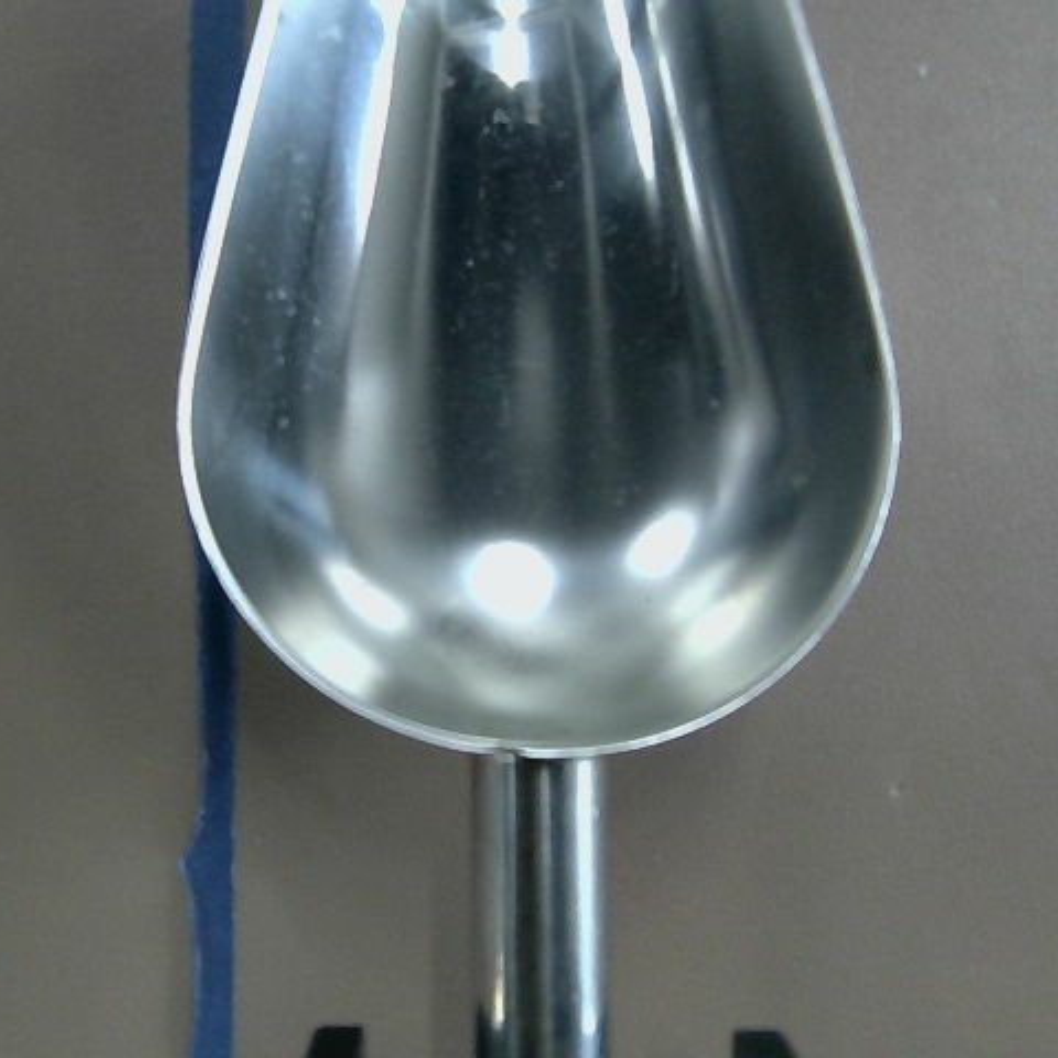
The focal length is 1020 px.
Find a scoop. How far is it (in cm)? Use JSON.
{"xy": [538, 413], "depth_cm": 16.1}
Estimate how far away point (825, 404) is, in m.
0.15
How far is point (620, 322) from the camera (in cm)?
16.4
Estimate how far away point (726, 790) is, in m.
0.18
